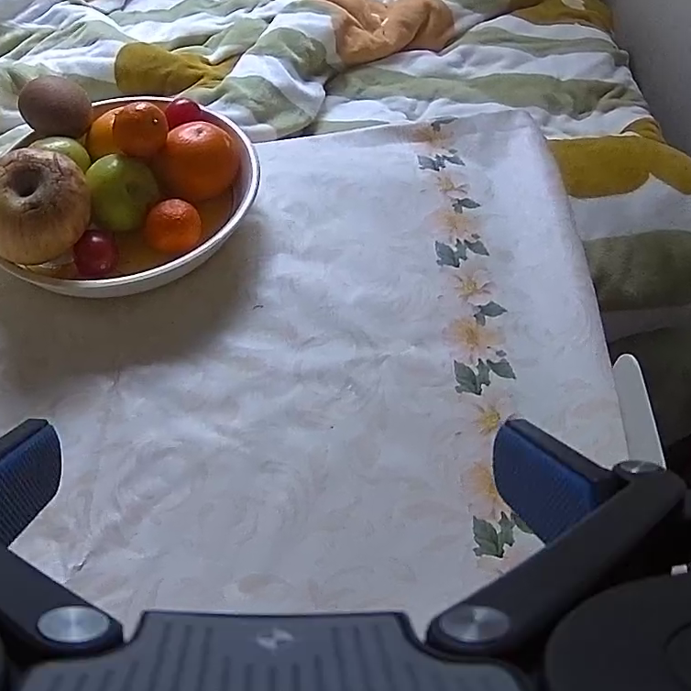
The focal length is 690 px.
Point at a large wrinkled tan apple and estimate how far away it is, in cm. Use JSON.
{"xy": [32, 205], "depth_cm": 37.9}
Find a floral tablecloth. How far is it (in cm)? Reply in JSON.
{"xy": [262, 361], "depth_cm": 39.3}
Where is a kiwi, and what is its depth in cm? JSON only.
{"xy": [55, 104], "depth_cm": 46.3}
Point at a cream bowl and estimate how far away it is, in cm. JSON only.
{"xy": [230, 224], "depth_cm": 41.9}
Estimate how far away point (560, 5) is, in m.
1.080
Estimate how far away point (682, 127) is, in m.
1.017
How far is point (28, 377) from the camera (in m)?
0.386
